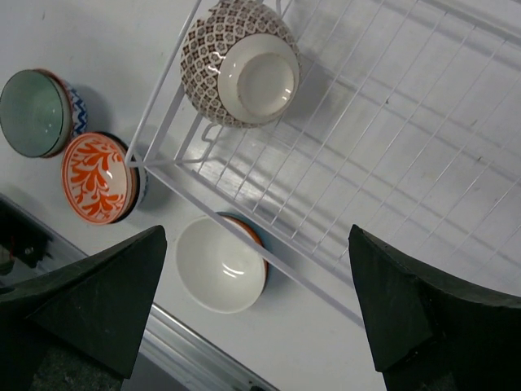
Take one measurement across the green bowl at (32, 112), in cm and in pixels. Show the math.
Real size ~ 11.3 cm
Opposite edges: (36, 69), (36, 157)
Apparent size = 157 - 69 = 88 px
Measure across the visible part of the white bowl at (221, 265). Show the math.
Real size ~ 11.5 cm
Opposite edges: (177, 240), (256, 299)
Apparent size = sqrt((256 - 177)**2 + (299 - 240)**2) = 99 px
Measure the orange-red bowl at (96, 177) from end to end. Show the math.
Real size ~ 11.5 cm
Opposite edges: (100, 132), (100, 224)
Apparent size = 224 - 132 = 92 px
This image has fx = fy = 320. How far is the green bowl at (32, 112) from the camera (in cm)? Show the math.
Distance = focal length * real size / apparent size = 320 * 11.3 / 88 = 41.1 cm
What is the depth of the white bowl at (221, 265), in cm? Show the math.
Distance = focal length * real size / apparent size = 320 * 11.5 / 99 = 37.2 cm
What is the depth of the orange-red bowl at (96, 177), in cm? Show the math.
Distance = focal length * real size / apparent size = 320 * 11.5 / 92 = 40.0 cm
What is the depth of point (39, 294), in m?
0.072
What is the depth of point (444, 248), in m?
0.339
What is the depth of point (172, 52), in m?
0.256
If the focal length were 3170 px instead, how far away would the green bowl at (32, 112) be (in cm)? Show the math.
Distance = focal length * real size / apparent size = 3170 * 11.3 / 88 = 407.1 cm
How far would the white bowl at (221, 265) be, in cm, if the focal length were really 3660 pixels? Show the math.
Distance = focal length * real size / apparent size = 3660 * 11.5 / 99 = 425.2 cm
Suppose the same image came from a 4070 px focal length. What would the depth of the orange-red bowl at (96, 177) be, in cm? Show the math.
Distance = focal length * real size / apparent size = 4070 * 11.5 / 92 = 508.8 cm
